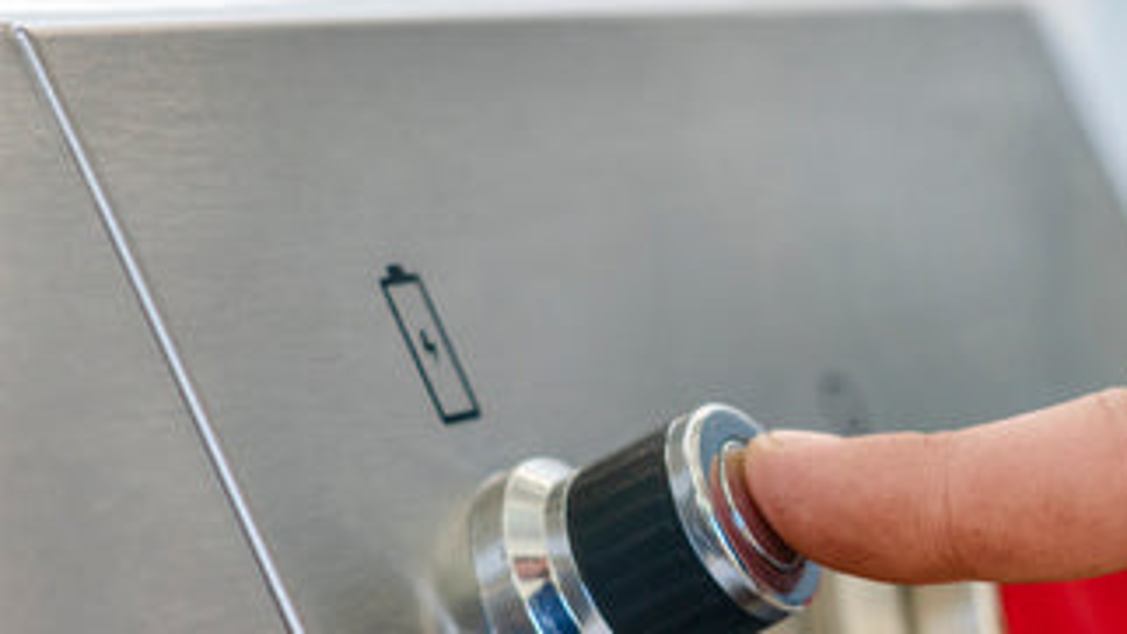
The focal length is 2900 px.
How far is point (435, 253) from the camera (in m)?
0.32
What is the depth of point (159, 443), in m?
0.28
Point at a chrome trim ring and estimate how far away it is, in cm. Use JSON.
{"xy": [551, 604], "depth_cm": 30.4}
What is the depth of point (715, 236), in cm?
35.6
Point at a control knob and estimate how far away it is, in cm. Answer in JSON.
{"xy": [631, 565], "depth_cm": 30.4}
